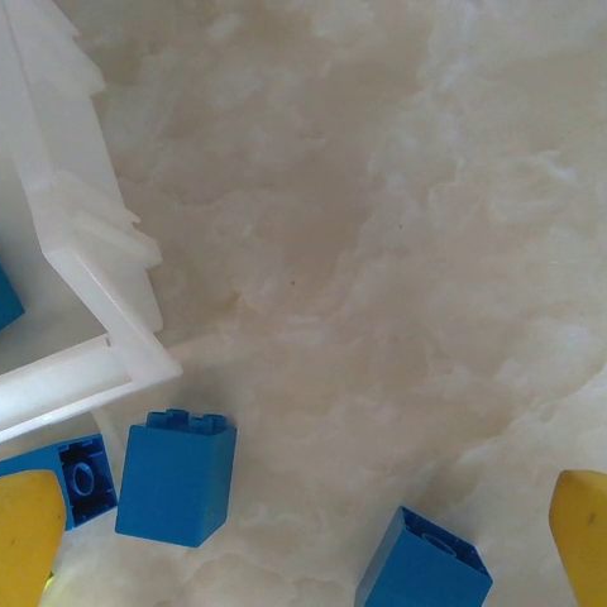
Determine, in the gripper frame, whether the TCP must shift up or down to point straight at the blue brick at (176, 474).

Move down.

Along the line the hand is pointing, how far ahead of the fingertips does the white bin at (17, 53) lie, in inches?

Looks like 4.1 in.

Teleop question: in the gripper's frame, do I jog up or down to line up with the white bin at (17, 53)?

Shift up.

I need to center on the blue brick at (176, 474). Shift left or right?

Left!

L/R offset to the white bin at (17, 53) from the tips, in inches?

I'd say 3.5 in left.

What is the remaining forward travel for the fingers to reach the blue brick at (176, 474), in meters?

The blue brick at (176, 474): 0.064 m.

